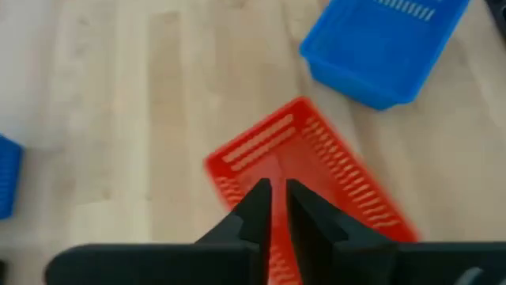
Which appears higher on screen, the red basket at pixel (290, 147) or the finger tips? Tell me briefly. In the photo, the red basket at pixel (290, 147) appears higher than the finger tips.
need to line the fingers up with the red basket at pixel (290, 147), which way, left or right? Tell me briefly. Pretty sure it's right.
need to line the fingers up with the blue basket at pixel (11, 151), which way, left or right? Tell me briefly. Pretty sure it's left.
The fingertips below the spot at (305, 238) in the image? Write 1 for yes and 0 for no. 0.
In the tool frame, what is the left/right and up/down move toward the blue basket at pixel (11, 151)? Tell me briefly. Go 0.302 meters to the left and 0.055 meters down.
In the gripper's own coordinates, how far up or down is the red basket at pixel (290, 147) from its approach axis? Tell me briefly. You'd move 0.042 meters down.
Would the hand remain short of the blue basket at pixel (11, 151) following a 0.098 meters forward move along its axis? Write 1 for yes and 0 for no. 1
